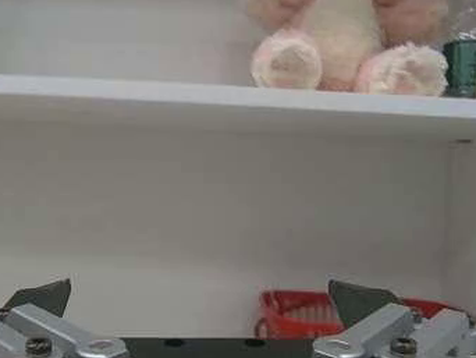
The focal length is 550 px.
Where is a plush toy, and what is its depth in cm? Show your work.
Pixel: (334, 10)
Endpoints: (245, 1), (447, 11)
Size in the image = √((447 − 245)² + (11 − 1)²) = 202 px
Actual size ≈ 23.1 cm
Depth = focal length × actual size ÷ size in the image = 550 × 23.1 ÷ 202 = 62.9 cm
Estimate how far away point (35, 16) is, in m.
0.78
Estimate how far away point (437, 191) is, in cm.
73.5
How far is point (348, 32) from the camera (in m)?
0.61
